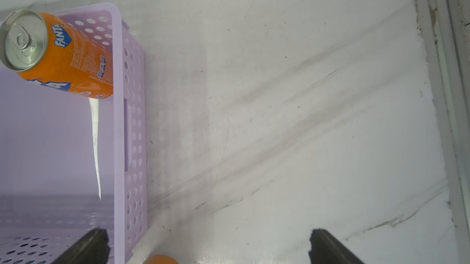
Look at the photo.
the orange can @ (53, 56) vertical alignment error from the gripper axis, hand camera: up: 5 cm
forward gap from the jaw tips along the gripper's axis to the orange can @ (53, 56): 13 cm
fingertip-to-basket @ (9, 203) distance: 37 cm
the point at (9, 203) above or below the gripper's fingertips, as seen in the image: above
